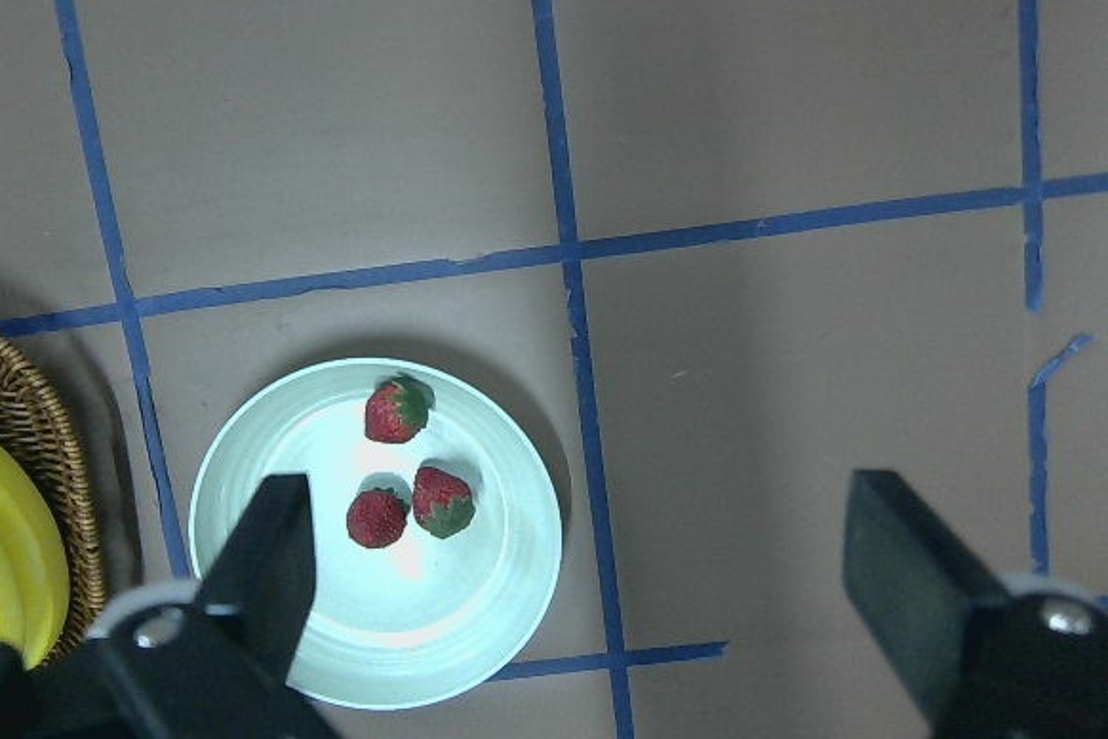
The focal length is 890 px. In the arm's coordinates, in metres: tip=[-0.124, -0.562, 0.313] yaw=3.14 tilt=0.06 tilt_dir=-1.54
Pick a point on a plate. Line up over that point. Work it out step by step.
Plate: pixel (415, 619)
Where the gripper would land: (550, 263)
Offset right in the image ≈ -0.077 m
Offset up in the image ≈ -0.200 m
Image right, in the arm's axes = (cos(yaw), sin(yaw)) = (cos(3.14), sin(3.14)) = (-1.000, 0.002)
Image up, in the arm's axes = (-sin(yaw), cos(yaw)) = (-0.002, -1.000)
Move = offset right × image right + offset up × image up = -0.077 × (-1.000, 0.002) + (-0.200) × (-0.002, -1.000) = (0.077, 0.200) m
Target = tip + move = (-0.124, -0.562) + (0.077, 0.200) = (-0.047, -0.362) m
Distance to move = √(0.077² + 0.200²) = 0.214 m
Already lined up (within 0.02 m)? 0.214 ≥ 0.02, so no
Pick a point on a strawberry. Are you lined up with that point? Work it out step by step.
Strawberry: pixel (442, 496)
Where the gripper would land: (550, 263)
Offset right in the image ≈ -0.057 m
Offset up in the image ≈ -0.116 m
Image right, in the arm's axes = (cos(yaw), sin(yaw)) = (cos(3.14), sin(3.14)) = (-1.000, 0.002)
Image up, in the arm's axes = (-sin(yaw), cos(yaw)) = (-0.002, -1.000)
Move = offset right × image right + offset up × image up = -0.057 × (-1.000, 0.002) + (-0.116) × (-0.002, -1.000) = (0.057, 0.116) m
Target = tip + move = (-0.124, -0.562) + (0.057, 0.116) = (-0.067, -0.446) m
Distance to move = √(0.057² + 0.116²) = 0.129 m
Lined up (within 0.02 m)? 0.129 ≥ 0.02, so no
